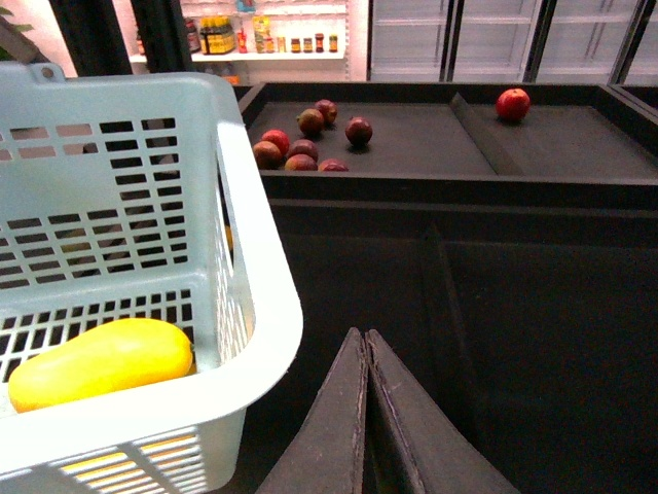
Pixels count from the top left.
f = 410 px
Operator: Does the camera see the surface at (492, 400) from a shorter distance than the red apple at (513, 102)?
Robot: Yes
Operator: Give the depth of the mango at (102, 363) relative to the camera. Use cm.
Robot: 28.0 cm
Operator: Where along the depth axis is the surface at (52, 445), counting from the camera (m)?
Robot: 0.112 m
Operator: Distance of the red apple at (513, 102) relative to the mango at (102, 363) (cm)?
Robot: 132.9 cm
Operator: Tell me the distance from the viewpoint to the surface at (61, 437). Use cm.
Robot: 11.3 cm
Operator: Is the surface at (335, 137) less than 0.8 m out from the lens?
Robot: No
